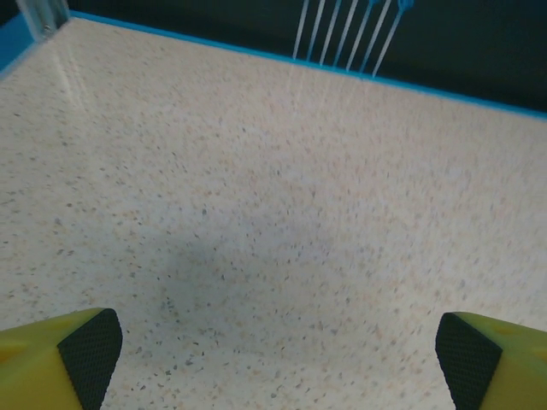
The point at (182, 230) is how far from the camera? No need to be exact. Say it as you would aloud.
twenty-five centimetres
Give me the range from the camera to the point at (269, 269). No need to be exact. Say it as you would aloud.
twenty-four centimetres
I want to know how far the point at (378, 244) is from the camera. No need to be exact. Say it as you would aloud.
twenty-seven centimetres
Next: the point at (492, 292) or the point at (284, 373), which is closer to the camera?
the point at (284, 373)
How far from the camera would you say the point at (179, 155) is? No need to be exact. Say it as you would aloud.
twenty-nine centimetres
Let me know the depth of the point at (318, 297). No need to be exact. Say it as you would aloud.
twenty-three centimetres
What's the spatial distance between the point at (182, 230) and the point at (269, 269)? No need to be exact. Say it as you would aloud.
seven centimetres
